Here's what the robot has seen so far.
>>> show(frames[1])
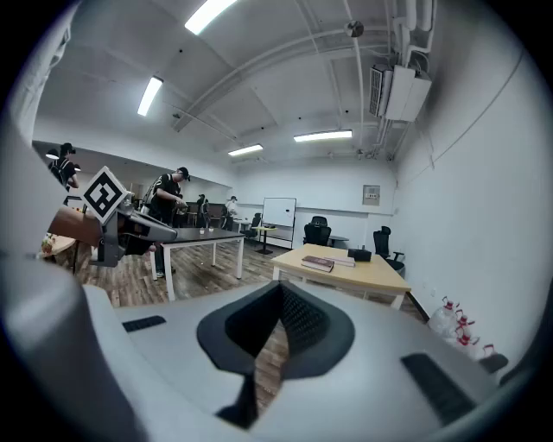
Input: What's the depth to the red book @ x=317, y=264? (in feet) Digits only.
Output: 2.9
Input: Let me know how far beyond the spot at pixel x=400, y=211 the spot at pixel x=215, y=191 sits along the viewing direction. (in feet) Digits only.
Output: 11.5
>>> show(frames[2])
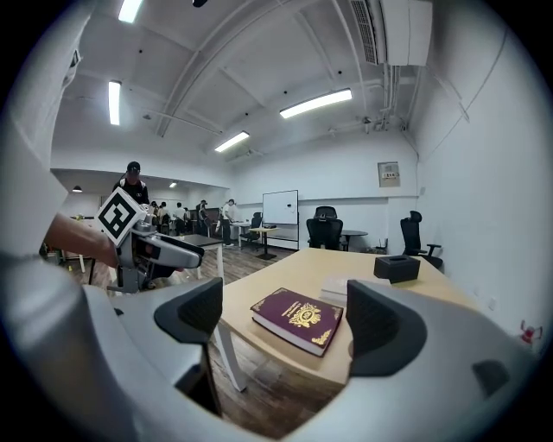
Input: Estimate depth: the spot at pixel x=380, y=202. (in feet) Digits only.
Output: 8.0
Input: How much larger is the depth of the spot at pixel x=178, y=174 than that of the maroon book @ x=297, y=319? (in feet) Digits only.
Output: 9.9
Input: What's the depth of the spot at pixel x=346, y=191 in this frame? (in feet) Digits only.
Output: 9.1
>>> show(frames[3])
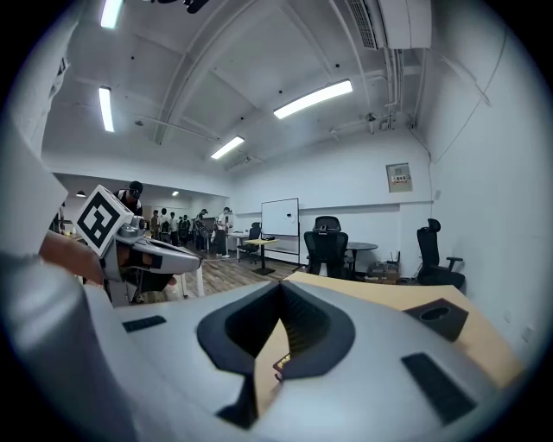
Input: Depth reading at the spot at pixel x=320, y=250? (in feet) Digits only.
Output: 4.8
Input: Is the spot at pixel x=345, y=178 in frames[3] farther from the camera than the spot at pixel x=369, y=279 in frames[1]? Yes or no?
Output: Yes.
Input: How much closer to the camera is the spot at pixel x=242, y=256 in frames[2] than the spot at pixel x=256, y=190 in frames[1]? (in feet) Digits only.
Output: 5.8
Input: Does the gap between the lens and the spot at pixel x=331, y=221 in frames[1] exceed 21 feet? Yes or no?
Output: No.
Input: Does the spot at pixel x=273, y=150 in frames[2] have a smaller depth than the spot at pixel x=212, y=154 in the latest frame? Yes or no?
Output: No.
